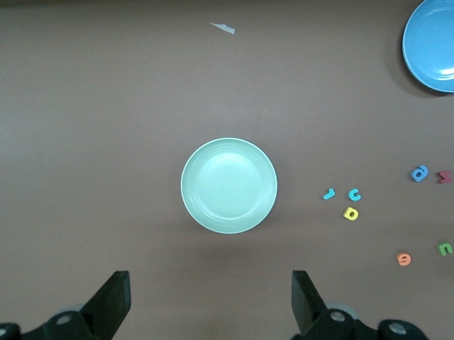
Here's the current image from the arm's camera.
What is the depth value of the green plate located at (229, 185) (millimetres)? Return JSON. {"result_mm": 581}
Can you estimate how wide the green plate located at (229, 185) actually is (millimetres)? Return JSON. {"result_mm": 196}
